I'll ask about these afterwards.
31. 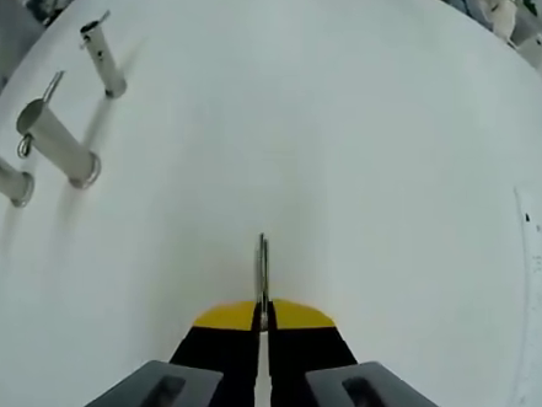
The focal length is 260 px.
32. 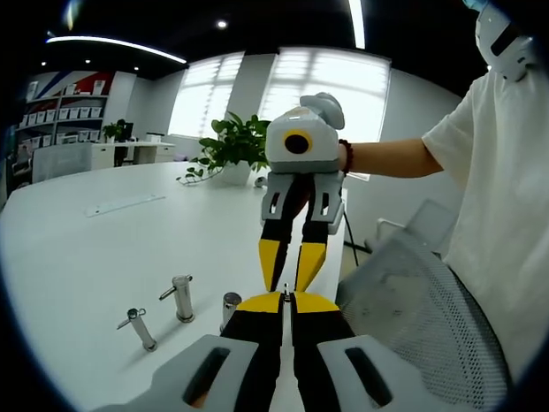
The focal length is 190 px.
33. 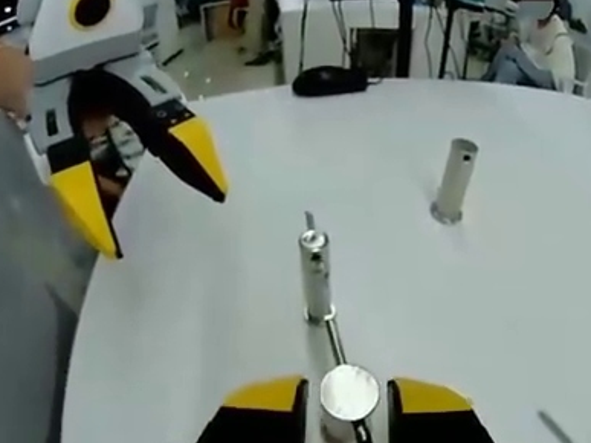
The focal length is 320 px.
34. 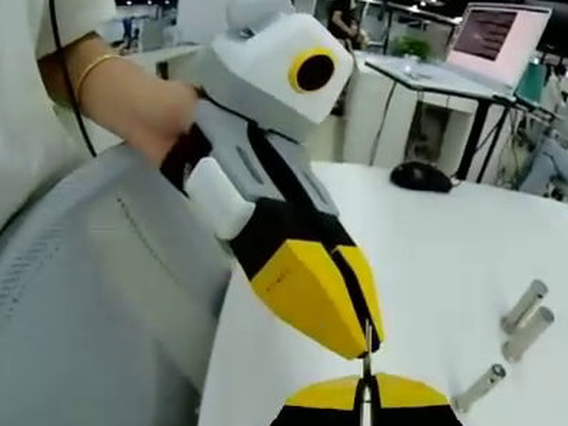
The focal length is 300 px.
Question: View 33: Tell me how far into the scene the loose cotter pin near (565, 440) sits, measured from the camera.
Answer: 97 mm.

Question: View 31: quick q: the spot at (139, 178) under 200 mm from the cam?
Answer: yes

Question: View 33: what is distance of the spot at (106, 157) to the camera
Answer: It's roughly 772 mm from the lens.

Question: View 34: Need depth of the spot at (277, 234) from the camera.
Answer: Roughly 109 mm.

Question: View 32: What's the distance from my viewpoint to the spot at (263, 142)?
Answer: The spot at (263, 142) sits about 858 mm away.

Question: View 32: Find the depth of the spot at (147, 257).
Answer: The camera is 271 mm from the spot at (147, 257).

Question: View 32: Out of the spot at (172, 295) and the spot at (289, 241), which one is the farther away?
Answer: It's the spot at (172, 295).

